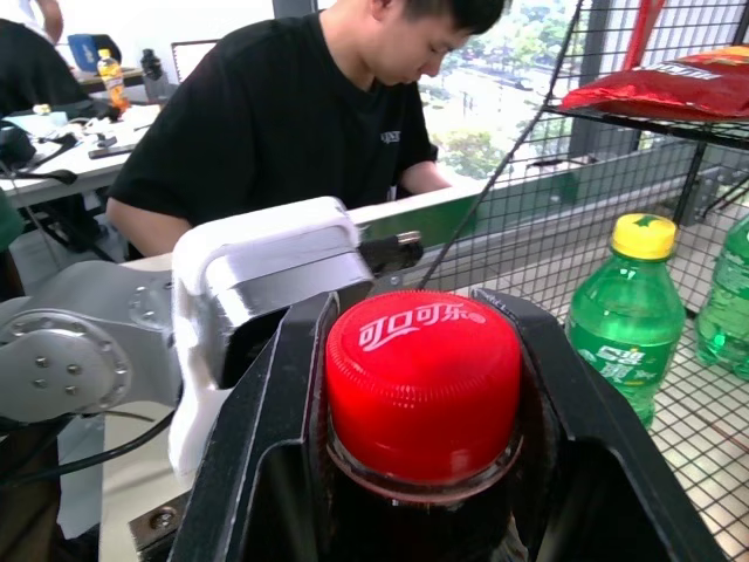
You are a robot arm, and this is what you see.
What's the depth to the red cap? Round it.
=> 6 cm
What's the minimum gripper opening that fits around the red cap? Round it.
=> 3 cm
